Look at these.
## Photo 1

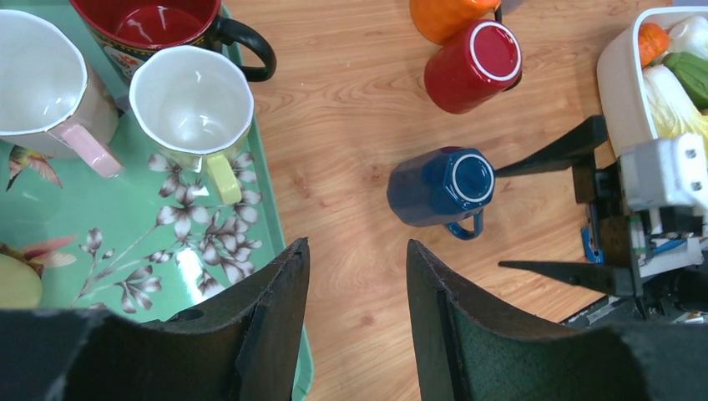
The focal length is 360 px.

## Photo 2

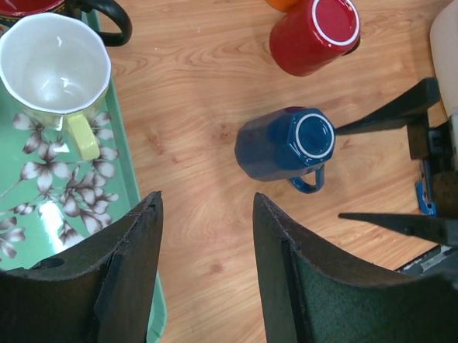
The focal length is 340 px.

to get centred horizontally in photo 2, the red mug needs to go left.
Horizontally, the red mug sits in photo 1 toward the right.
